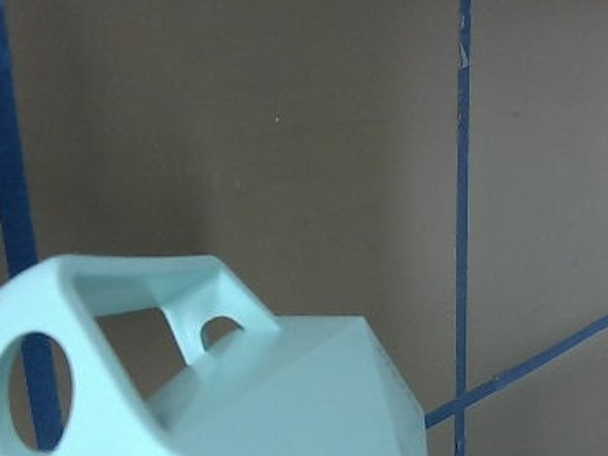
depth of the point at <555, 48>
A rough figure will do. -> 46 cm
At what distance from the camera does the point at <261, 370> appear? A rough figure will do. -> 16 cm
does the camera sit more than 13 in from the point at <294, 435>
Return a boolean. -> False
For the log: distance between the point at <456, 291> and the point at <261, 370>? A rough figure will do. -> 29 cm
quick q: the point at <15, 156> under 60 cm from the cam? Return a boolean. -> True
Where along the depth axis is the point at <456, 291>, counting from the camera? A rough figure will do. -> 43 cm
